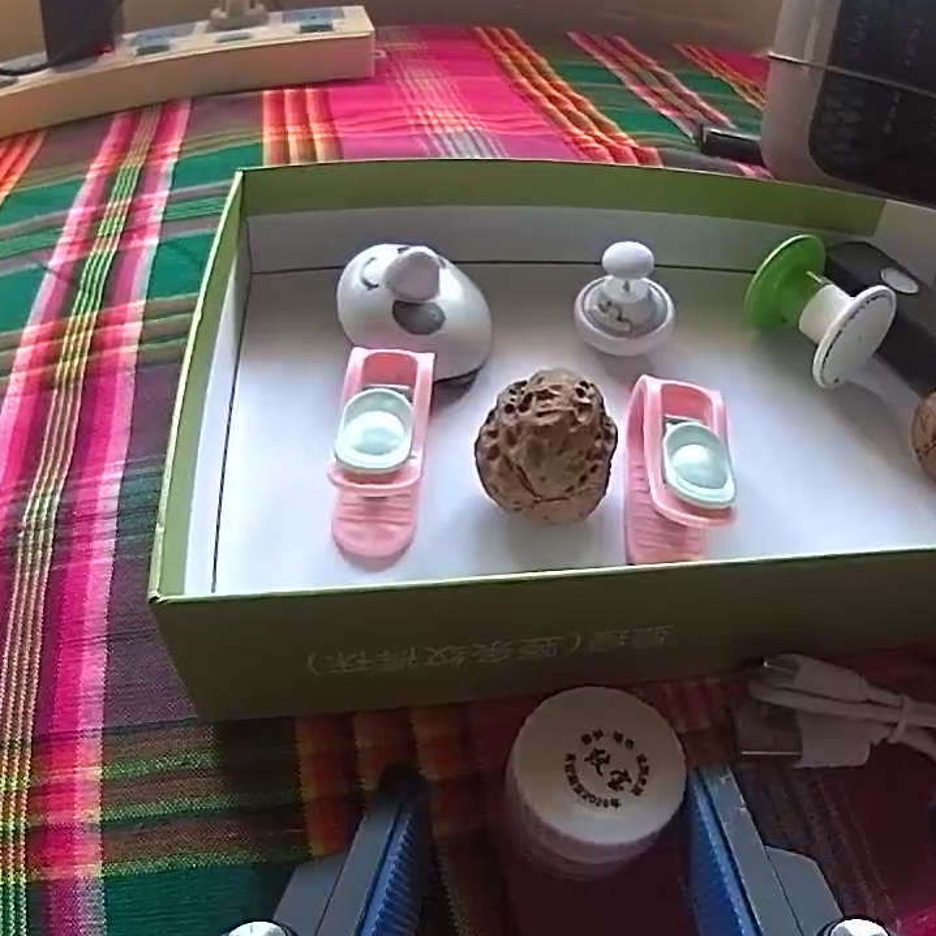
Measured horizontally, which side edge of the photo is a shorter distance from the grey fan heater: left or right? Right.
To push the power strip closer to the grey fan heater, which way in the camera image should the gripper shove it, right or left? Right.
